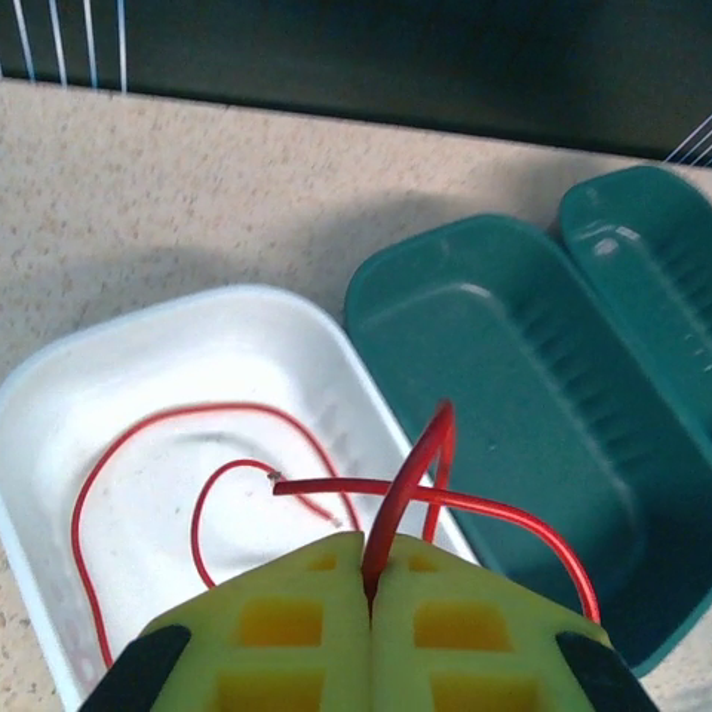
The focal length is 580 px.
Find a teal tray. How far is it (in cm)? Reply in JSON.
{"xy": [473, 312], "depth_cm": 39.9}
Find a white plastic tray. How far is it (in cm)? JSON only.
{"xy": [260, 344], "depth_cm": 31.4}
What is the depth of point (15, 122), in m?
0.351
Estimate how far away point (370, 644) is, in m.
0.062
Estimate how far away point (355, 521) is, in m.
0.312
